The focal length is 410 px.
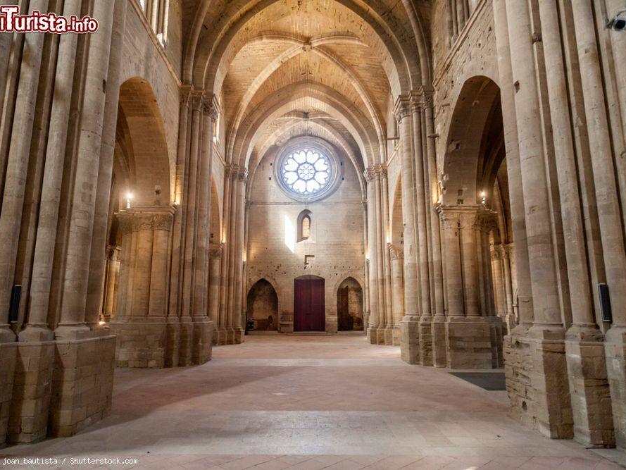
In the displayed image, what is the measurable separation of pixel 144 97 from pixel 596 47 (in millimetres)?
9661

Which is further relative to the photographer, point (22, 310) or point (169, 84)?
point (169, 84)

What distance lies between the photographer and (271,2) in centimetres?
1512

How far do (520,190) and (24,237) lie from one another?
23.7 feet

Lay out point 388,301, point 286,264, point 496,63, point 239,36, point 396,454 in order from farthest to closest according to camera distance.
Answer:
point 286,264 → point 388,301 → point 239,36 → point 496,63 → point 396,454

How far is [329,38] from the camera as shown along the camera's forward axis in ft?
59.3

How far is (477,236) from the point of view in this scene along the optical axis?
482 inches

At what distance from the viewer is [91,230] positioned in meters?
6.06

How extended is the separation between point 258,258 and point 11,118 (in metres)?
24.0

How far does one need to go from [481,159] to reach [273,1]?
31.3 feet

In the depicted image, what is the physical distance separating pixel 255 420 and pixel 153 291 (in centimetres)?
670

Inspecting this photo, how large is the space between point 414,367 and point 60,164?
9.98 meters

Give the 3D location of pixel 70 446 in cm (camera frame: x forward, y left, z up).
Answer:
(478, 287, -250)

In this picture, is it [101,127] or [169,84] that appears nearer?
[101,127]

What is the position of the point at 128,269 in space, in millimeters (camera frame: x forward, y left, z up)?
(11909, 5427, -1015)

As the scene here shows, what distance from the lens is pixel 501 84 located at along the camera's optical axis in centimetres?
702

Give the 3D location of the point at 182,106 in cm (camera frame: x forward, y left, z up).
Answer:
(1298, 417, 409)

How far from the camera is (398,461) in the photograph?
4389 mm

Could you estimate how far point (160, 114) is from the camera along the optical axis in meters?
11.0

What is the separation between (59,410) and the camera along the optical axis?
5179 millimetres

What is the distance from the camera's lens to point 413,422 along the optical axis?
19.3 feet

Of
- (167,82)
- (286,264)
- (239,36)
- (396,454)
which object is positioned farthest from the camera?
(286,264)

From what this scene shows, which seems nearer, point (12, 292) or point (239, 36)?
point (12, 292)
